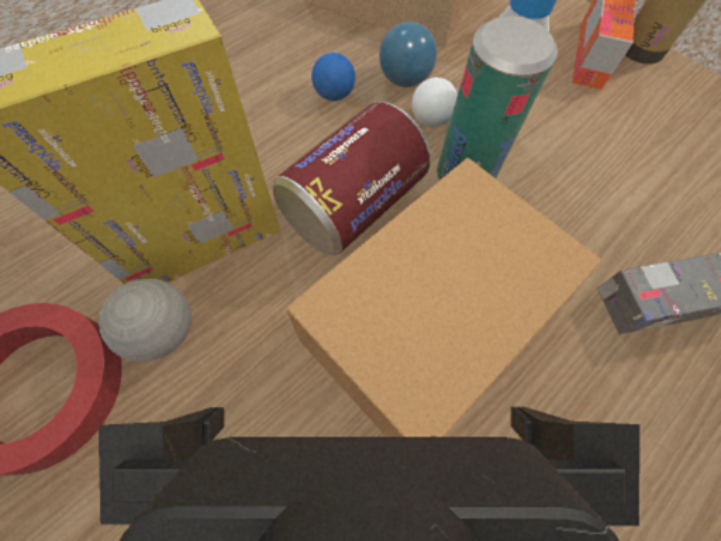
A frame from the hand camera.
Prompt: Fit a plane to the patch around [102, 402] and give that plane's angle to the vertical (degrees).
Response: About 1 deg

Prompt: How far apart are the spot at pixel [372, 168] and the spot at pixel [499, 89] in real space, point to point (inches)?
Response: About 3.8 inches

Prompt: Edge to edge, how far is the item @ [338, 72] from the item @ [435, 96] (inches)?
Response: About 2.3 inches

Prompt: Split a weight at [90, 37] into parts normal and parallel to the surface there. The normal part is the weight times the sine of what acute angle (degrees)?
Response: About 90 deg

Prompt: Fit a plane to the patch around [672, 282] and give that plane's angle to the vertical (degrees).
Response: About 90 deg

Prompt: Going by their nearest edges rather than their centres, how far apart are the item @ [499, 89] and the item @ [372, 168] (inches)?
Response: About 0.7 inches

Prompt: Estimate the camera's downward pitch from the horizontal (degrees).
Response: About 65 deg

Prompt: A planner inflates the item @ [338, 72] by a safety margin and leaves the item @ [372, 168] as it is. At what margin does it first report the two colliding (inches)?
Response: About 2.2 inches

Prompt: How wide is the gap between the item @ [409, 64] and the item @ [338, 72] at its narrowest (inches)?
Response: About 1.0 inches

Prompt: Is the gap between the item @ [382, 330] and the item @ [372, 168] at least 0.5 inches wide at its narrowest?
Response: Yes

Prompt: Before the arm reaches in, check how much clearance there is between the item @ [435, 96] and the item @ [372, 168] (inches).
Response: About 1.9 inches

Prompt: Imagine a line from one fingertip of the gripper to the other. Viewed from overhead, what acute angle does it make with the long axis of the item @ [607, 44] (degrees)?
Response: About 72 deg

